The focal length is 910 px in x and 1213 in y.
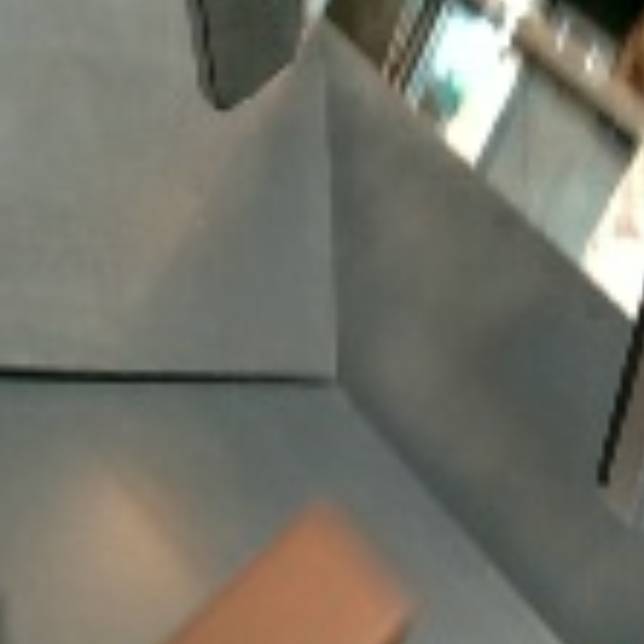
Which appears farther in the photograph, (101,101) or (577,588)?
(577,588)

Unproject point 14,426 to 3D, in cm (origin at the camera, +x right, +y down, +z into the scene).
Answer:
(-13.2, 3.4, 39.7)

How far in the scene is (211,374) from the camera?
1.743 ft

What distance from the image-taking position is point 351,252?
65.4 centimetres

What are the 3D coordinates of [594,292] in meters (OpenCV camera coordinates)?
(0.175, -0.014, 0.572)

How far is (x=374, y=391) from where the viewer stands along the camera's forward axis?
63.1 centimetres

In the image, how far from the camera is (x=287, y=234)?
613mm

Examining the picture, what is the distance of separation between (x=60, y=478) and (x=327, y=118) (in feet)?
1.154

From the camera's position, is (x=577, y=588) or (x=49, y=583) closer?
(x=49, y=583)

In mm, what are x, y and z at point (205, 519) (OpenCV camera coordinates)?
(-54, 70, 430)

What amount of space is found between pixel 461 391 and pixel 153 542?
271 millimetres

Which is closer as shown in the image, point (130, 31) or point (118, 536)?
point (118, 536)

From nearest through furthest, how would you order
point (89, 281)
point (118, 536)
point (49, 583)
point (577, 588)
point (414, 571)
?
1. point (49, 583)
2. point (118, 536)
3. point (89, 281)
4. point (414, 571)
5. point (577, 588)

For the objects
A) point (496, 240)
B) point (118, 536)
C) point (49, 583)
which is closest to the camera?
point (49, 583)

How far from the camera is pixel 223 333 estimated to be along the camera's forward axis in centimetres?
54.4

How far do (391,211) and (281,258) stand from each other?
0.090m

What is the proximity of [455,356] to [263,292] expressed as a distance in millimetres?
132

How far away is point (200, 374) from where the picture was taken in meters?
0.522

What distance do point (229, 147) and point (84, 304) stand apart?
0.151 meters

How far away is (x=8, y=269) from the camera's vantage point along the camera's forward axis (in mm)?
425

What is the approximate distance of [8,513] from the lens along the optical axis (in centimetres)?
35.5

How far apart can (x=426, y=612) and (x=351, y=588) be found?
1.063ft

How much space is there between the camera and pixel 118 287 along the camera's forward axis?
0.480 m
